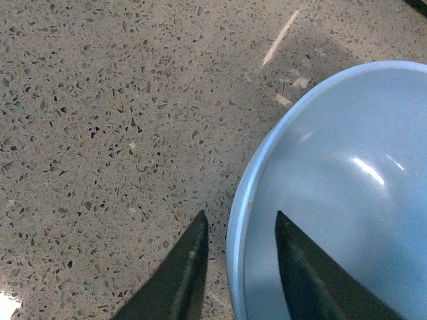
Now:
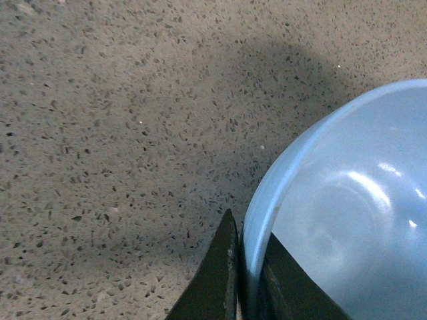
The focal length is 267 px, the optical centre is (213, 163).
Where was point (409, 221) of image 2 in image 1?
out of view
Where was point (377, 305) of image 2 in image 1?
out of view
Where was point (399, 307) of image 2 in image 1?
out of view
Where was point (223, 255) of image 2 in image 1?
on the gripper
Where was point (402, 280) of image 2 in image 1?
out of view
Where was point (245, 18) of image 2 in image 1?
out of view
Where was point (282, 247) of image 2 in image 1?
on the gripper
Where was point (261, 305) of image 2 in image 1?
on the gripper
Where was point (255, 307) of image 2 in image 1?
on the gripper
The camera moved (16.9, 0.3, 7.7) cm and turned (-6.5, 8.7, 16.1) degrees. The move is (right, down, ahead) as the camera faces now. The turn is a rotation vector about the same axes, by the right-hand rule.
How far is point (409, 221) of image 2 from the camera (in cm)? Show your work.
In image 1: out of view, so can't triangulate
Depth by eye ≈ 14.2 cm
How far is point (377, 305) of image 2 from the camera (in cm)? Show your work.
In image 1: out of view, so can't triangulate
Depth by eye ≈ 13.4 cm
